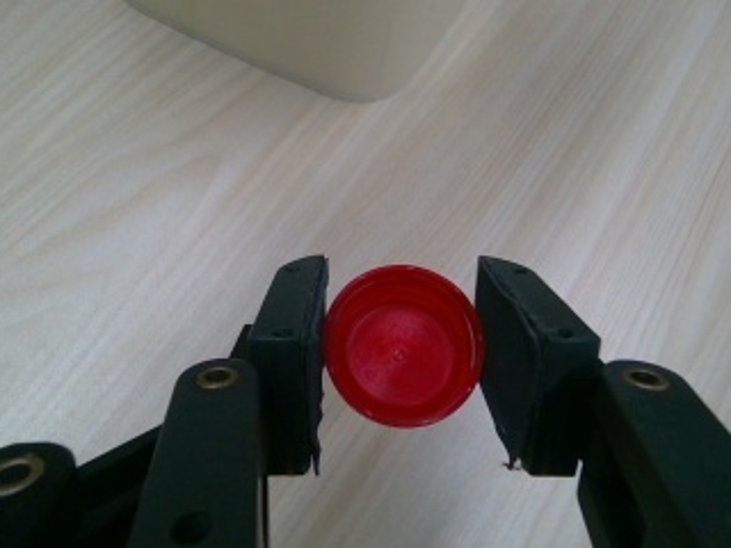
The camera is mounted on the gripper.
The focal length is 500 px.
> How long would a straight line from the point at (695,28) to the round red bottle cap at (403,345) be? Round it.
25 cm
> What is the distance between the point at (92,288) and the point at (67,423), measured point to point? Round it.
4 cm
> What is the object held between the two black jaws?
A round red cap
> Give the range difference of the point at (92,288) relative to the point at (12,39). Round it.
-4 cm
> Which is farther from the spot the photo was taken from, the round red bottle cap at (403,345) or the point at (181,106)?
the point at (181,106)
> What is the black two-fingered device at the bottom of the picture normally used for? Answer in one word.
Gripping
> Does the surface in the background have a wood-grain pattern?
Yes, it does
